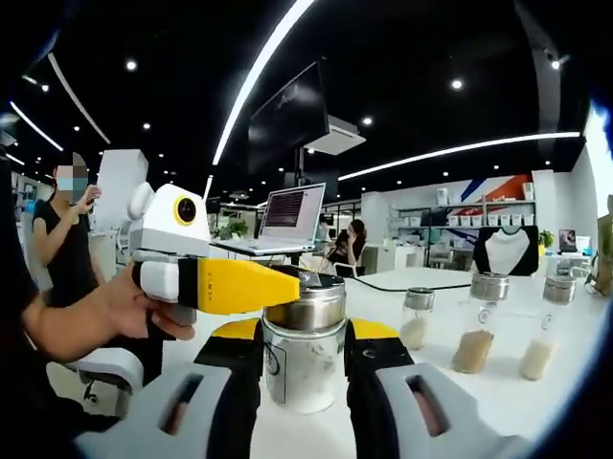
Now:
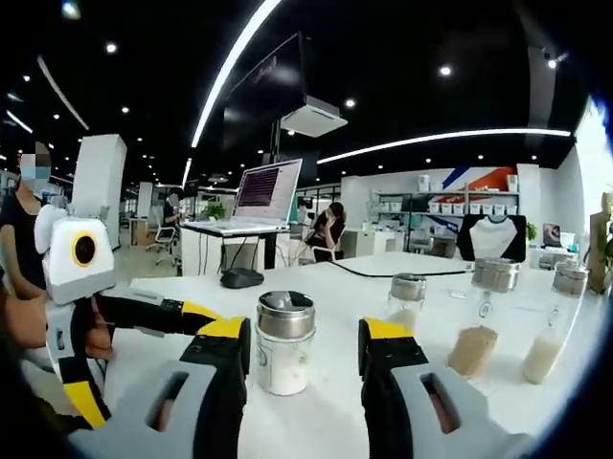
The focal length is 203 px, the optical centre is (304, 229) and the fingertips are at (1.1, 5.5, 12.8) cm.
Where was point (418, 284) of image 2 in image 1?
[427, 295]
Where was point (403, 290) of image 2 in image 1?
[415, 301]
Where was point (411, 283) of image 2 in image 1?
[420, 295]
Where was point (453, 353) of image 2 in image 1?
[457, 353]
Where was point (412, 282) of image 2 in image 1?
[421, 294]
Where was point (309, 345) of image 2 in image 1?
[337, 345]
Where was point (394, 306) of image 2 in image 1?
[407, 315]
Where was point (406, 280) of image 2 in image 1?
[416, 293]
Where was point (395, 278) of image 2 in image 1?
[407, 291]
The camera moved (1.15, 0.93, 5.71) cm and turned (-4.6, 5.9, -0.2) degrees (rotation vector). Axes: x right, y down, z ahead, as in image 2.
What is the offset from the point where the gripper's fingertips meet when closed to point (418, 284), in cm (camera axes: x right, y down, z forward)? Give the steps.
In image 1: (427, 295)
Lens distortion: too large to triangulate
Estimated depth ≈ 19.4 cm
Right of the camera ≈ 12.6 cm
Down from the camera ≈ 6.1 cm
From the fingertips = (right, down, depth) - fingertips = (12.6, 6.1, 19.4) - (1.1, 5.5, 12.8) = (11.5, 0.6, 6.6) cm
If I closed now, would that point be between the fingertips? no
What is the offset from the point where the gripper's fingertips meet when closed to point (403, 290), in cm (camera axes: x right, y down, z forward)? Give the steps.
In image 1: (415, 301)
Lens distortion: too large to triangulate
Estimated depth ≈ 19.8 cm
Right of the camera ≈ 10.9 cm
Down from the camera ≈ 6.8 cm
From the fingertips = (right, down, depth) - fingertips = (10.9, 6.8, 19.8) - (1.1, 5.5, 12.8) = (9.8, 1.3, 7.0) cm
If I closed now, would that point be between the fingertips? no
